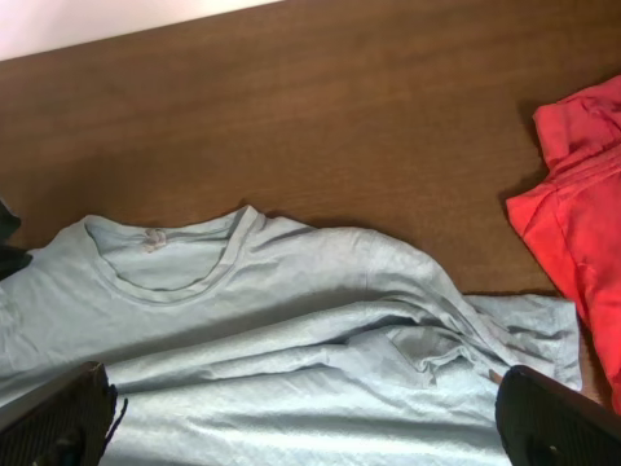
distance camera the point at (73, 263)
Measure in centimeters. It's about 42.1 cm away.
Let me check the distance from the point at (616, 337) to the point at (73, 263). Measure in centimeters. It's about 49.8 cm.
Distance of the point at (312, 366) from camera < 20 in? yep
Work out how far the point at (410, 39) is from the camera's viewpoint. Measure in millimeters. I'd estimate 441 mm.
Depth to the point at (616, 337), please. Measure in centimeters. It's about 34.0 cm away.
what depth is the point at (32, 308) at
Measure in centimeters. The depth is 41.9 cm.
